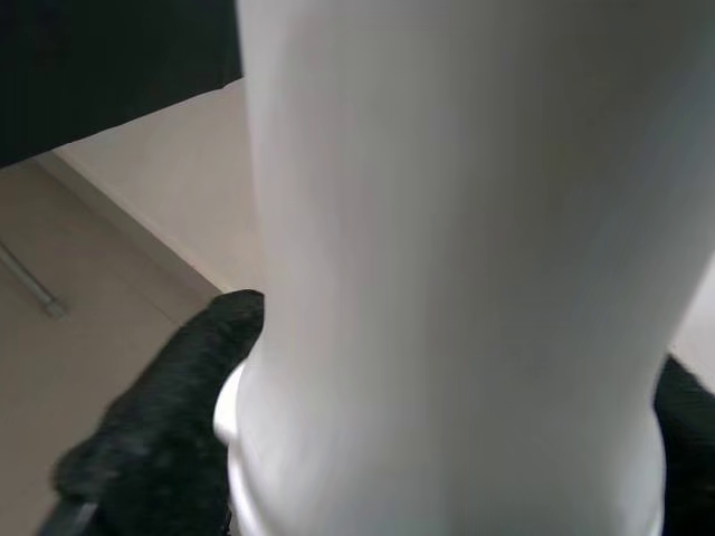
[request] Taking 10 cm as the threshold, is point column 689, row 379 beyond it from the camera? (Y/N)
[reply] N
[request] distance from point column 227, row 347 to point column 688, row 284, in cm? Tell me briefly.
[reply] 7 cm
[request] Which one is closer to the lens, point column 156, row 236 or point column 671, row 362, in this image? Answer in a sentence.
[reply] The nearer one is point column 671, row 362.
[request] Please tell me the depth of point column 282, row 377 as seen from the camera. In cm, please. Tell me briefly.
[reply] Depth: 6 cm.
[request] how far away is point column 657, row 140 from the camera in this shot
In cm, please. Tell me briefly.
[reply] Roughly 5 cm from the viewpoint.
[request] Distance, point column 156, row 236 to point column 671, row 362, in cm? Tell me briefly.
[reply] Approximately 91 cm.
